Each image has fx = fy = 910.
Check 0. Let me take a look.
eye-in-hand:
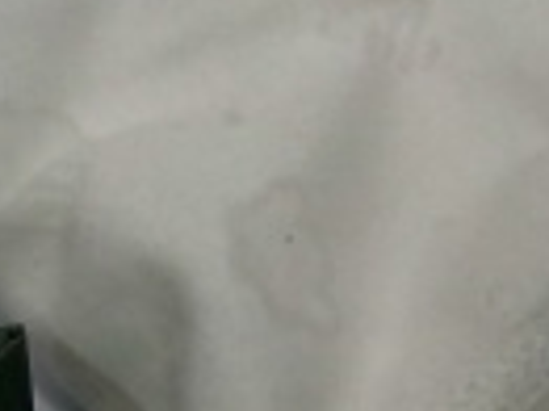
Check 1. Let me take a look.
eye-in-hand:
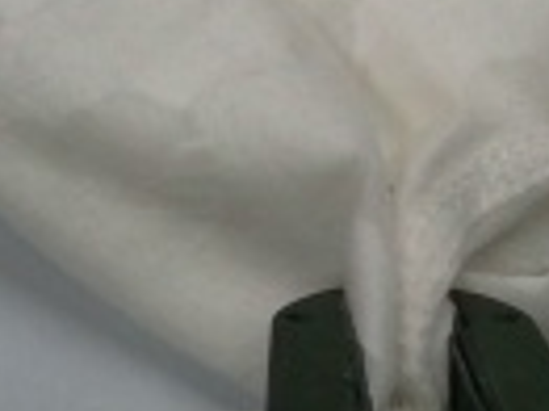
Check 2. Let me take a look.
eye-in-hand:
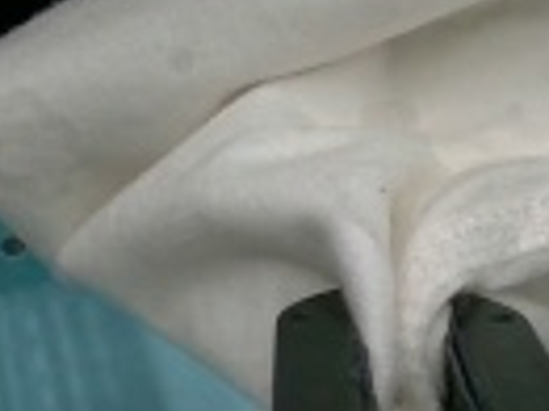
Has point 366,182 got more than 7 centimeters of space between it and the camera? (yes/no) yes
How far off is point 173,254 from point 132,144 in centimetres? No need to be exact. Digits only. 2
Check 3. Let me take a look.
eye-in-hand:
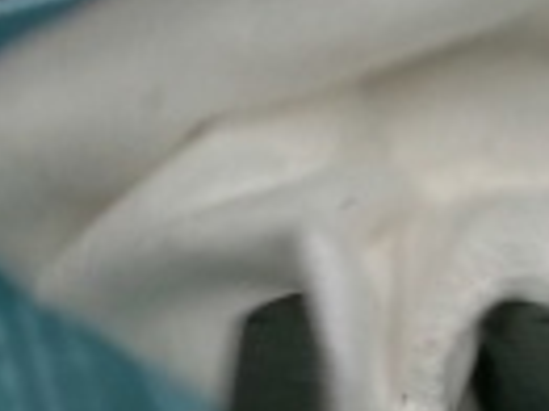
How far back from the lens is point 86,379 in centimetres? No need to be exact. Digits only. 24
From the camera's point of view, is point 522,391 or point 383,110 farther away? point 383,110
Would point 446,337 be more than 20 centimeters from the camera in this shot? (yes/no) no
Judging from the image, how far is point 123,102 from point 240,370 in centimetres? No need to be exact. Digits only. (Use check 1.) 3
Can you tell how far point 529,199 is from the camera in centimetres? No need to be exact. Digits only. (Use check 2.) 11
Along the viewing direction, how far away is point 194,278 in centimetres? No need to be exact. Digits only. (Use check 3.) 12
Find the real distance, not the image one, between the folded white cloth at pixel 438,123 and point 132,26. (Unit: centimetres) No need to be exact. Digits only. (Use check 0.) 4
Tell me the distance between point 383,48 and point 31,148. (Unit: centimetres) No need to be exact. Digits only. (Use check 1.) 4
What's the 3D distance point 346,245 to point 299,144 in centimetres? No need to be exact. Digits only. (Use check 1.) 1
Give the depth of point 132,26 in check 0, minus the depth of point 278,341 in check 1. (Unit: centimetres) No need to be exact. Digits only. 2
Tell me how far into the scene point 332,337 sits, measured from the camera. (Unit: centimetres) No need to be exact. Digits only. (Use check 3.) 10
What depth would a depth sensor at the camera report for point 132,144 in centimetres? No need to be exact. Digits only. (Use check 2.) 13
